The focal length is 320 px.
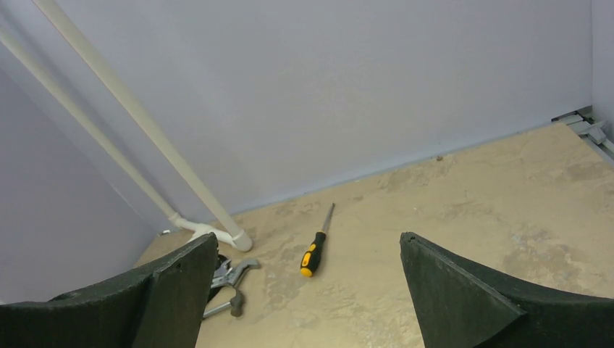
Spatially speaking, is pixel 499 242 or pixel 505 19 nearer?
pixel 499 242

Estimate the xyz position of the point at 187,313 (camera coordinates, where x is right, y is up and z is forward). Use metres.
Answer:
(-0.044, -0.046, 0.108)

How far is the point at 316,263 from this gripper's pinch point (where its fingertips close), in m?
0.423

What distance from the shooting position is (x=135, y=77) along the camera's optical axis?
727mm

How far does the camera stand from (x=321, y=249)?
585 mm

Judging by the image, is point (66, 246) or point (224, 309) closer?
point (224, 309)

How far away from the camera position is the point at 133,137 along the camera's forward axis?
32.68 inches

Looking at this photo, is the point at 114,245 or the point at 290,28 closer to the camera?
the point at 290,28

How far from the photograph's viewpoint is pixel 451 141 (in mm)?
671

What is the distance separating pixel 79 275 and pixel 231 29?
2.378ft

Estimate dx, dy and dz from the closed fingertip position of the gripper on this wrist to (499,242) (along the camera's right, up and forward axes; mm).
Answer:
(264, -63, 291)

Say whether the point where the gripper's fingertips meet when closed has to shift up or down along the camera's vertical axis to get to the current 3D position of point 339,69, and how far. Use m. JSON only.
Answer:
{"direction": "up", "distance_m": 0.246}

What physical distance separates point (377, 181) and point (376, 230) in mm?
147

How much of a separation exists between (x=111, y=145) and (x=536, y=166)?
96.1cm

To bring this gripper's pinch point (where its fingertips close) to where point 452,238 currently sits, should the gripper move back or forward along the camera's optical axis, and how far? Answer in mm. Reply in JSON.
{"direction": "forward", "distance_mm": 333}

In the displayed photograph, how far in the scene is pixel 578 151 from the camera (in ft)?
1.642

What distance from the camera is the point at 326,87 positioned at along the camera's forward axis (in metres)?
0.656

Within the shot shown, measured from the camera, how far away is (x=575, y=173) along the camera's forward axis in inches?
18.52

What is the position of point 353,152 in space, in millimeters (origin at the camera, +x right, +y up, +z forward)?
(94, 62, 732)

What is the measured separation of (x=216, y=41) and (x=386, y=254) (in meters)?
0.531

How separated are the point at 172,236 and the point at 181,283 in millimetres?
936

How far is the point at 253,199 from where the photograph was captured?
873mm

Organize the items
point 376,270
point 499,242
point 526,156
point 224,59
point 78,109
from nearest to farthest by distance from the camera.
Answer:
1. point 499,242
2. point 376,270
3. point 526,156
4. point 224,59
5. point 78,109

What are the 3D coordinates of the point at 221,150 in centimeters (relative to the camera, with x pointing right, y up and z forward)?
(-23.4, 7.3, 80.0)

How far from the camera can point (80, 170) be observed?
0.878 meters

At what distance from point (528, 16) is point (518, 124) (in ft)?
0.654

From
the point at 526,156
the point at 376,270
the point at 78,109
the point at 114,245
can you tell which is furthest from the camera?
the point at 114,245
